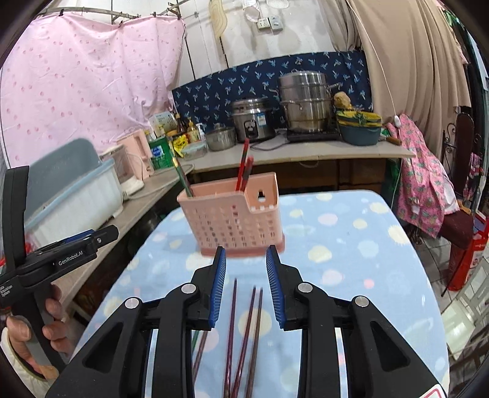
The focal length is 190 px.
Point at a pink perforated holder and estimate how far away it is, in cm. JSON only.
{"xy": [243, 223], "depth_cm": 33.9}
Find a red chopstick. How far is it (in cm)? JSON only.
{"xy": [250, 160], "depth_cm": 26.3}
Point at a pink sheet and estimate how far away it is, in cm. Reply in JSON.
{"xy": [104, 97], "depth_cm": 65.0}
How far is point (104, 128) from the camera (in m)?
0.704
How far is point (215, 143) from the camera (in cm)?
105.1
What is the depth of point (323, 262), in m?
0.318
